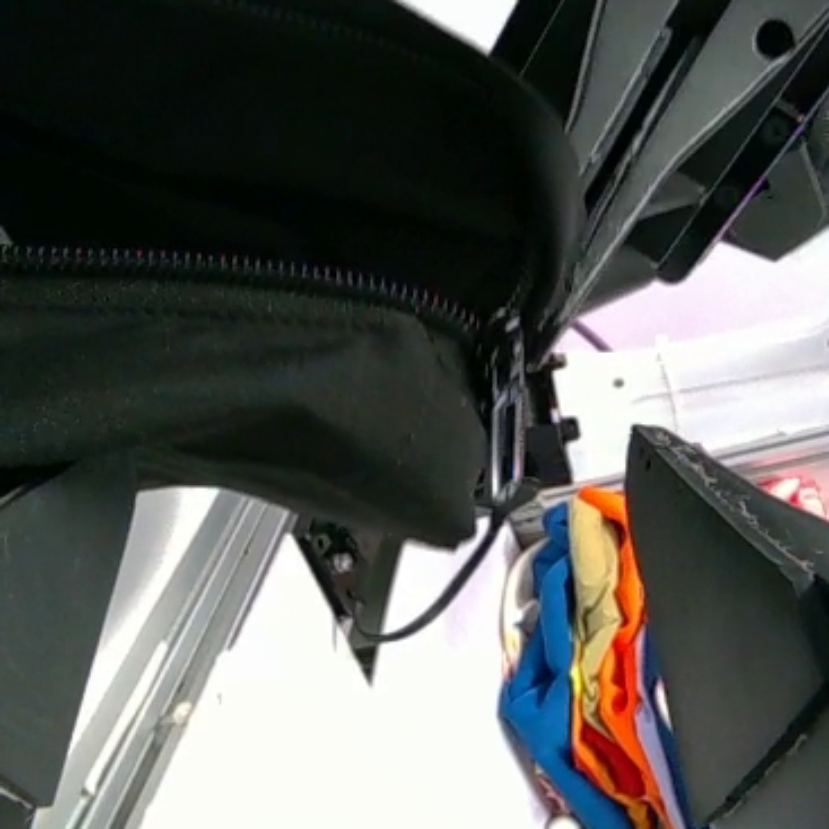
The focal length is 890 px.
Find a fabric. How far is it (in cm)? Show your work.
Pixel: (592, 536)
Edge pixels: (593, 506), (600, 727)
Size in pixels = sqrt((600 - 593)**2 + (727 - 506)**2) = 221 px
True size ~ 19.1 cm
Depth = focal length * true size / size in pixels = 890 * 19.1 / 221 = 76.9 cm
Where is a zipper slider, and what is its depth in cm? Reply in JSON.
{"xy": [507, 339], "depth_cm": 14.6}
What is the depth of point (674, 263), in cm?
22.2
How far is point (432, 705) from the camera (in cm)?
61.2
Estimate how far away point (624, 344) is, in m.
0.837
